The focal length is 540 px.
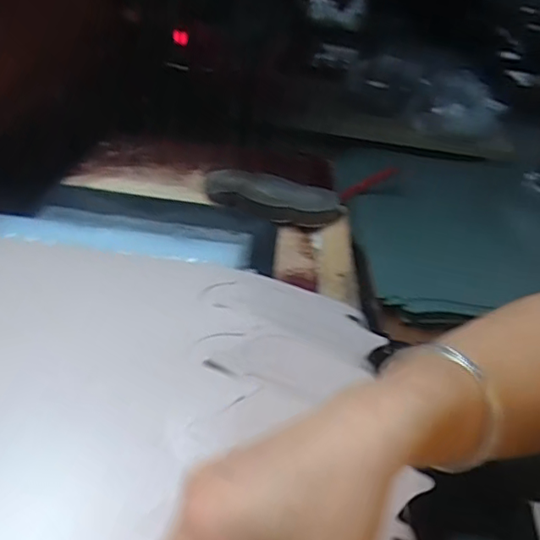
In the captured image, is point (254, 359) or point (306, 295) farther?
point (306, 295)

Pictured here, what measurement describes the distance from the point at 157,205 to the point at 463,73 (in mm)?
1741

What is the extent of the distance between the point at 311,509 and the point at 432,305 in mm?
924

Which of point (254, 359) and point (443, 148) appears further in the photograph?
point (443, 148)

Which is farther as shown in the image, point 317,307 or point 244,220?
point 244,220

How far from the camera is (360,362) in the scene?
0.47 m

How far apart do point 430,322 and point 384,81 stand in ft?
4.05

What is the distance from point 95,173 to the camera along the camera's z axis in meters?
0.80

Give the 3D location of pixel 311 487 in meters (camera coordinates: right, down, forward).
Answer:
(0.015, 0.078, 0.193)

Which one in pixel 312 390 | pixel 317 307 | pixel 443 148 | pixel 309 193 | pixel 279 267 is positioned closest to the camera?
pixel 312 390

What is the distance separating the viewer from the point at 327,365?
17.69 inches

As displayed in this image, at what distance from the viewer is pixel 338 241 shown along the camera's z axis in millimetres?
700

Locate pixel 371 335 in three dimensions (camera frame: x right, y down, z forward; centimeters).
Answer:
(9.8, 6.3, 51.9)

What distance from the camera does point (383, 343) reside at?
516 millimetres

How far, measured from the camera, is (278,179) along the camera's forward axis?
2.534ft

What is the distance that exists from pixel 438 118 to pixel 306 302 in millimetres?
1608

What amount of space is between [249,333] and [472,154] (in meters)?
1.92

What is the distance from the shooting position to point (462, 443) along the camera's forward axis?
250mm

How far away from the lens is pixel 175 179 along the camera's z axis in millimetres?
816

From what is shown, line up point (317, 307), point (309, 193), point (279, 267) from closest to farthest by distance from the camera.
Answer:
point (317, 307) → point (279, 267) → point (309, 193)

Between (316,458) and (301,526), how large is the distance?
0.02 meters

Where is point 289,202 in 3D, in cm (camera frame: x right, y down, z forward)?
(2.6, -9.3, 74.6)

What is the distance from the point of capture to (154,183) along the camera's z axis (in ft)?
2.62
